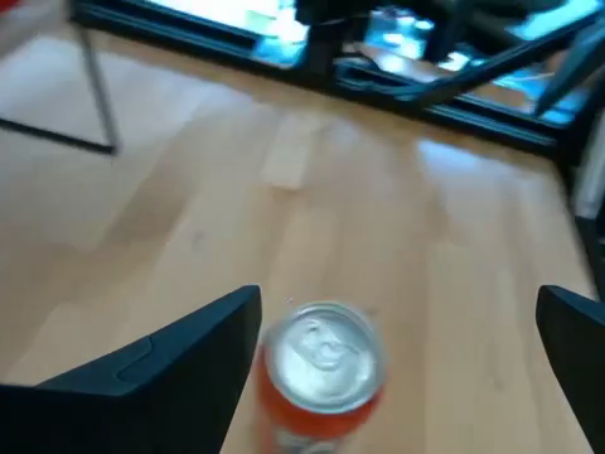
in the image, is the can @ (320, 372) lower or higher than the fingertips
lower
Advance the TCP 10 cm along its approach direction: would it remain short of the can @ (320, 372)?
nope
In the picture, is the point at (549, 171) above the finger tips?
yep
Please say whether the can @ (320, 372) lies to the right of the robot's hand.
nope
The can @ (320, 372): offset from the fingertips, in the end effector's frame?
left by 2.7 cm, down by 7.0 cm and forward by 5.8 cm
